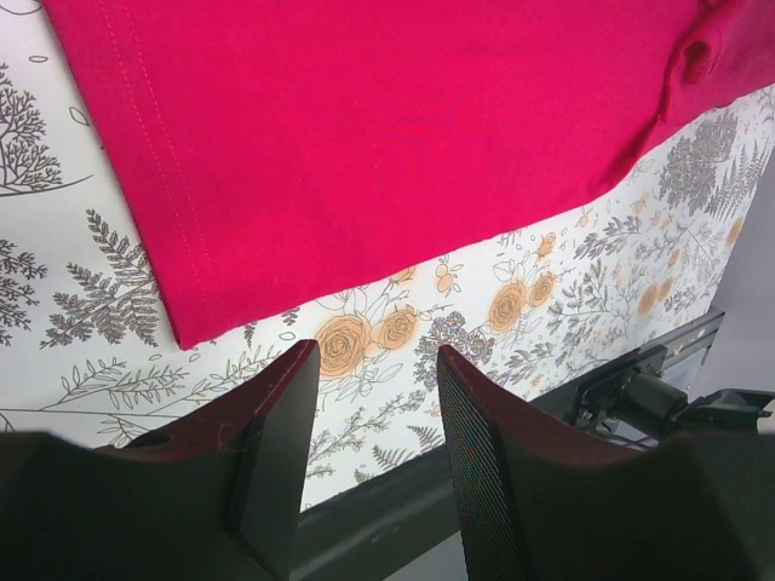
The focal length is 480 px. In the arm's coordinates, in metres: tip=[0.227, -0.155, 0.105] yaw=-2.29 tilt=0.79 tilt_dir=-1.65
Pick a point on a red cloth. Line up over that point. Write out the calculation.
Red cloth: pixel (305, 150)
Going straight down, the gripper lands at: (252, 269)
Offset right in the image ≈ 0.029 m
Offset up in the image ≈ 0.048 m
Image right, in the arm's axes = (cos(yaw), sin(yaw)) = (cos(-2.29), sin(-2.29)) = (-0.659, -0.752)
Image up, in the arm's axes = (-sin(yaw), cos(yaw)) = (0.752, -0.659)
Move = offset right × image right + offset up × image up = 0.029 × (-0.659, -0.752) + 0.048 × (0.752, -0.659) = (0.017, -0.053) m
Goal = tip + move = (0.227, -0.155) + (0.017, -0.053) = (0.244, -0.208) m
Distance to move = √(0.017² + (-0.053)²) = 0.056 m
Lined up before moving (within 0.02 m)? 0.056 ≥ 0.02, so no
